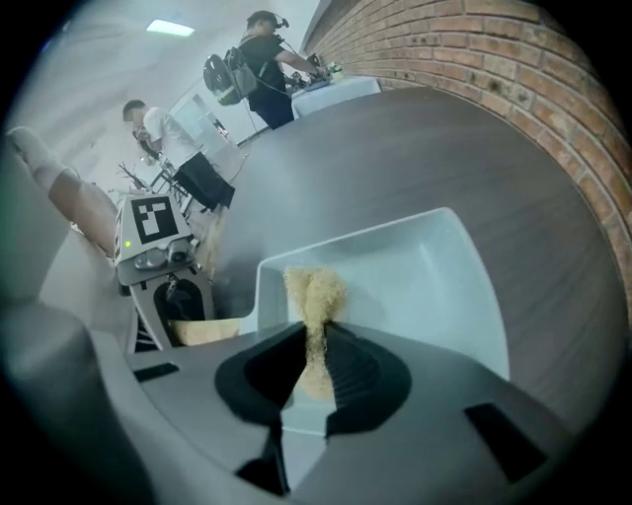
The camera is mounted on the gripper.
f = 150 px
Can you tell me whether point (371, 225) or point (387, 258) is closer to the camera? point (387, 258)
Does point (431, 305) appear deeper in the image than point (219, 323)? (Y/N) N
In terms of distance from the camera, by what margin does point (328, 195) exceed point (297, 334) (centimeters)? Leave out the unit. 12.4
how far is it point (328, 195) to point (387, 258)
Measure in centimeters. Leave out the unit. 12.8
